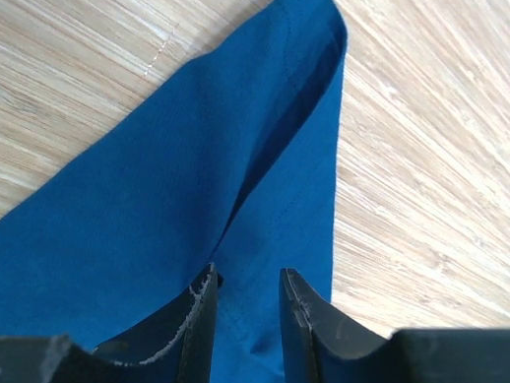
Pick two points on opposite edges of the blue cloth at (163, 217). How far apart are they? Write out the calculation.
Actual size ≈ 13.3 cm
Opposite edges: (13, 208), (332, 228)
Apparent size = √((332 − 13)² + (228 − 208)²) = 320 px
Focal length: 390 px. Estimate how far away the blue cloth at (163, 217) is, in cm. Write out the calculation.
Distance = focal length × actual size / apparent size = 390 × 13.3 / 320 = 16.2 cm
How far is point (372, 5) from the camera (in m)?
0.169
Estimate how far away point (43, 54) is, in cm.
11.9
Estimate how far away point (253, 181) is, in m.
0.164
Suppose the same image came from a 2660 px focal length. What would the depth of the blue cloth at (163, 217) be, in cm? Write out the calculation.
Distance = focal length × actual size / apparent size = 2660 × 13.3 / 320 = 110.6 cm
